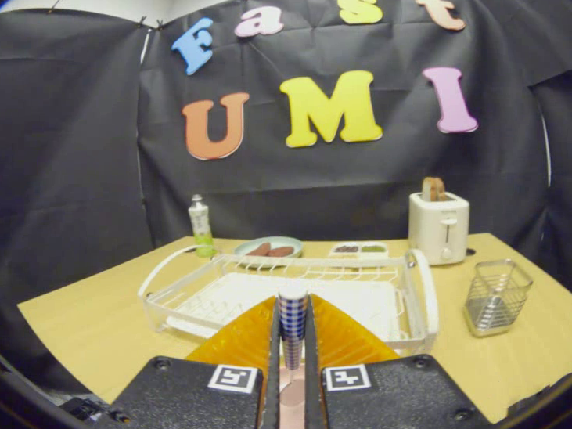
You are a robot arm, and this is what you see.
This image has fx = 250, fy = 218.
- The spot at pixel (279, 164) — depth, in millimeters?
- 902mm
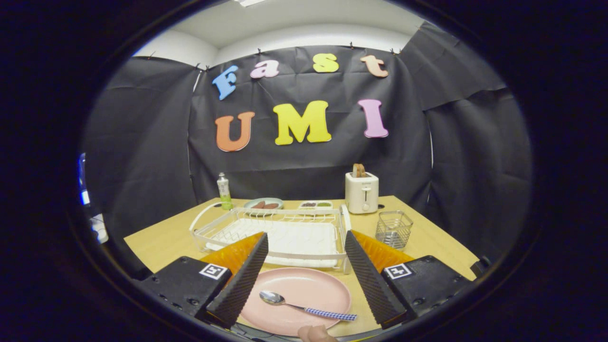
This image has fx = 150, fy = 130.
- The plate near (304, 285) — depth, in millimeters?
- 208mm
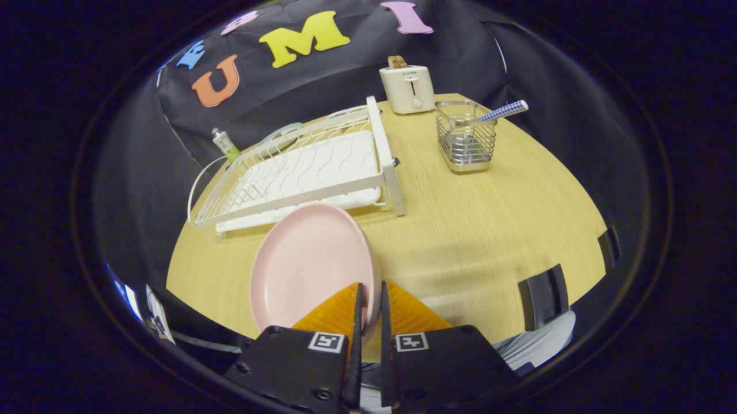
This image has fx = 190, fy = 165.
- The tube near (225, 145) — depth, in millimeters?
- 471mm
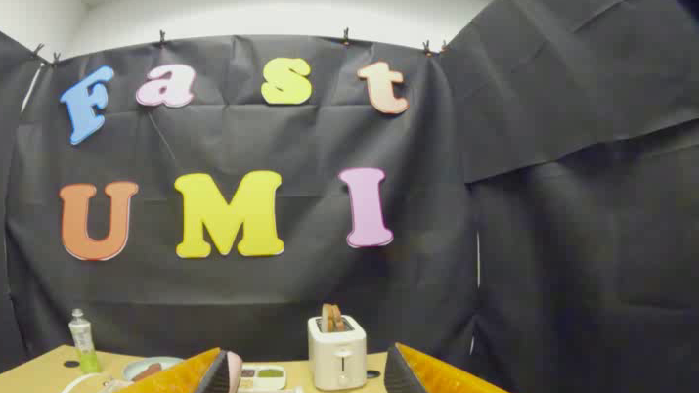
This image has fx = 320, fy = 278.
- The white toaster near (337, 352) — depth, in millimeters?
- 596mm
